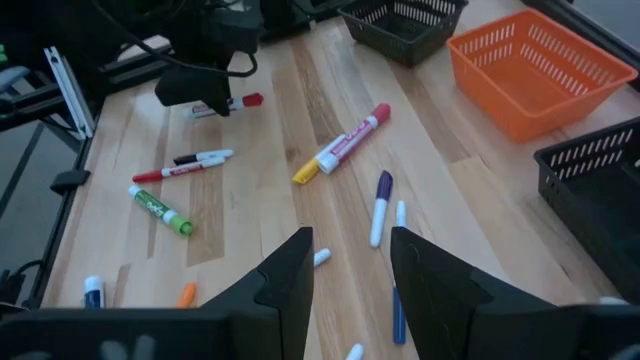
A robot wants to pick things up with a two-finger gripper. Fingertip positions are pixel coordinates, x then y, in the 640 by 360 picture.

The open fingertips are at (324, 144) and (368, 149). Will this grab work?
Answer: Yes

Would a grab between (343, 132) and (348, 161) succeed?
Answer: No

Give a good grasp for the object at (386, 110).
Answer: [[332, 137], [360, 155]]

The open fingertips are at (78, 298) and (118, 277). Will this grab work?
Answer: Yes

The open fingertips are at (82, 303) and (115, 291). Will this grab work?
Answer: Yes

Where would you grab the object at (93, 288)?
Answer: [[74, 298], [124, 285]]

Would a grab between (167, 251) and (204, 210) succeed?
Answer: No

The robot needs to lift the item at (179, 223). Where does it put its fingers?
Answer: [[150, 221], [171, 199]]

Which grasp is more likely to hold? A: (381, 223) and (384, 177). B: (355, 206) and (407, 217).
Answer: B

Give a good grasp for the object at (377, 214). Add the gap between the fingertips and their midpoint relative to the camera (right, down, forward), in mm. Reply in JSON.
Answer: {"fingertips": [[354, 202], [410, 209]], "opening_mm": 60, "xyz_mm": [65, 26, 346]}

